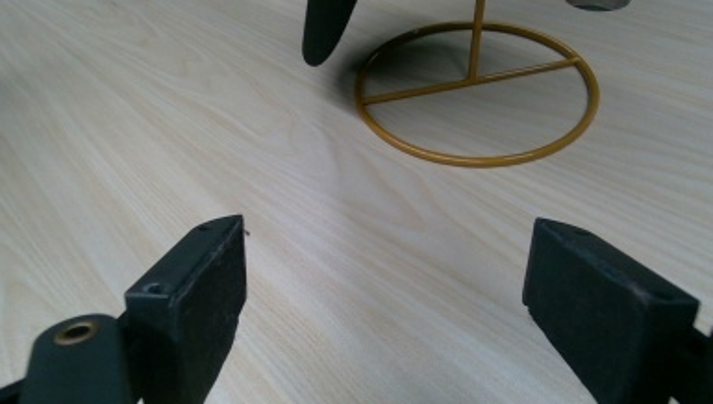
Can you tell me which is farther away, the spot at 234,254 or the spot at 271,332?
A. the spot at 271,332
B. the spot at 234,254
A. the spot at 271,332
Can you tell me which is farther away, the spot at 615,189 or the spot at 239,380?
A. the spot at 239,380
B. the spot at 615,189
B. the spot at 615,189
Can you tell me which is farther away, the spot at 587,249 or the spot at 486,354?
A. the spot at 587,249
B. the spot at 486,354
B. the spot at 486,354
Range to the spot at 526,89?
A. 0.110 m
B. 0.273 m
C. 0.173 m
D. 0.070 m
B. 0.273 m
